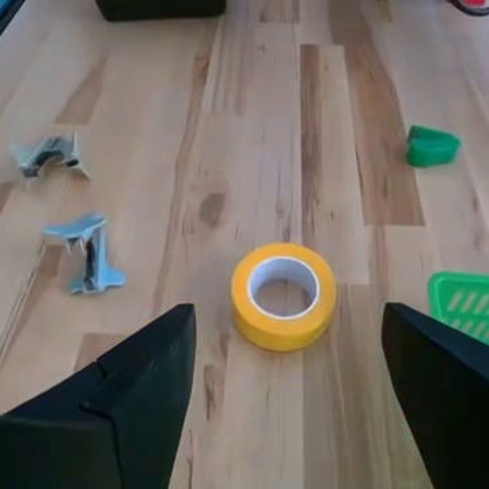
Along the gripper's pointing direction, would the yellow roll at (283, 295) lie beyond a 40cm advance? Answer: no
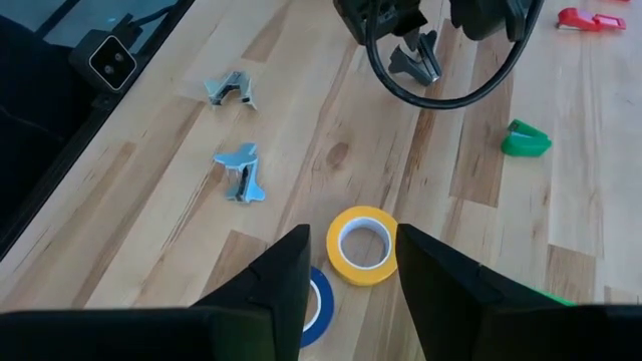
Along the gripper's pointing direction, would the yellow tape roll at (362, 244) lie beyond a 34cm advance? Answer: no
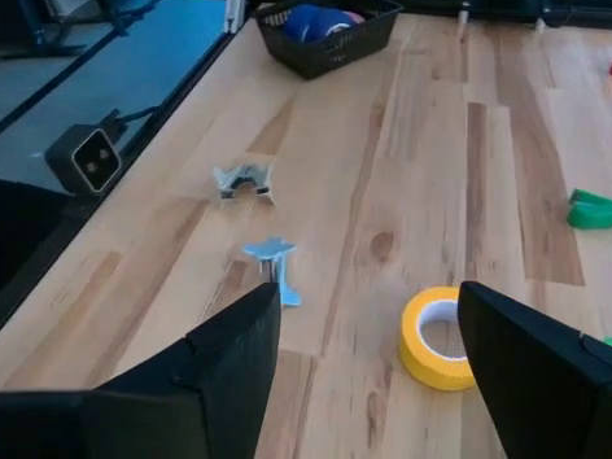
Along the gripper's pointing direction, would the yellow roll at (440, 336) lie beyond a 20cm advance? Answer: no
